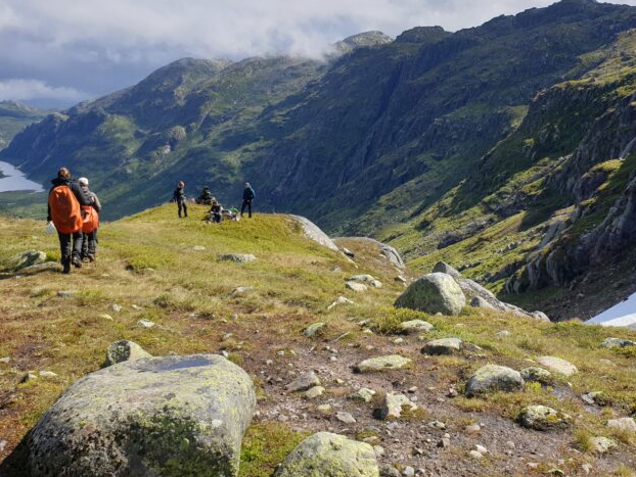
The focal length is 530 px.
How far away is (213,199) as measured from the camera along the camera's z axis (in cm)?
5599

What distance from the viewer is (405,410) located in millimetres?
12757

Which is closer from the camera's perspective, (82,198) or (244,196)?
(82,198)

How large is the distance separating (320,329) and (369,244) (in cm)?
3945

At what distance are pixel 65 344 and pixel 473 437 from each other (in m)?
11.9

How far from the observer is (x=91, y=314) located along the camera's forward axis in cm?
1990

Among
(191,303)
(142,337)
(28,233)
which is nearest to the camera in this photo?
(142,337)

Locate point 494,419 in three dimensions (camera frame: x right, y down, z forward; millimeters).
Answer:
(4200, 4252, 12473)

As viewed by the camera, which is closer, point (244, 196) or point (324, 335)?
point (324, 335)

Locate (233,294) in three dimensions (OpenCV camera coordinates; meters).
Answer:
(-3.58, 2.41, 24.56)

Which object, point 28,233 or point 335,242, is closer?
point 28,233

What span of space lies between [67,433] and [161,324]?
388 inches

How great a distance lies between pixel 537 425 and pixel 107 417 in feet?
29.3

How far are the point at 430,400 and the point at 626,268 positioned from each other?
244ft

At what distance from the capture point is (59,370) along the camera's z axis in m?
14.9

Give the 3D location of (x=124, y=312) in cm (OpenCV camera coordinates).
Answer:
(-682, 256, 2060)

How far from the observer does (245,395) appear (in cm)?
1153

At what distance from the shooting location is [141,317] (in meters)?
20.2

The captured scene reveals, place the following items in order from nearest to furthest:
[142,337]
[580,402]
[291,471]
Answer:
[291,471]
[580,402]
[142,337]

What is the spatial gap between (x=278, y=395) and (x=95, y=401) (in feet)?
15.7

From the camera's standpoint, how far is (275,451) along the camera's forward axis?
1088 centimetres

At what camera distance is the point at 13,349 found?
16411 millimetres

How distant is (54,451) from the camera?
390 inches
